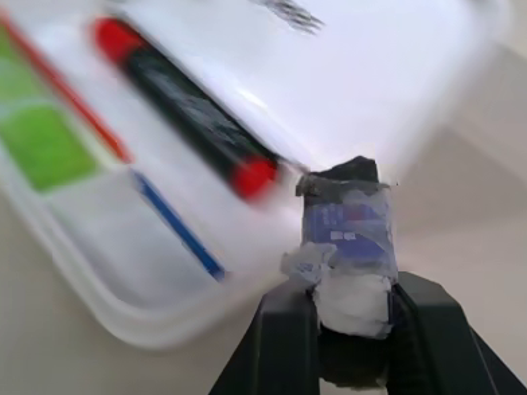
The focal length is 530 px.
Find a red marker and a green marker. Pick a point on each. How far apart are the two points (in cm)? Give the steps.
Red marker: at (239, 159), depth ~ 20.1 cm
Green marker: at (24, 109), depth ~ 20.8 cm
Gap across the image ~ 8.8 cm
Depth gap = 20.8 - 20.1 = 0.7 cm
Distance = sqrt(gap across the image**2 + depth gap**2) = sqrt(8.8**2 + 0.7**2) = 8.8 cm
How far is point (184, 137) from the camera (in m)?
0.22
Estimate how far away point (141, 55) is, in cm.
22.5
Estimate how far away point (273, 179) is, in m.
0.20
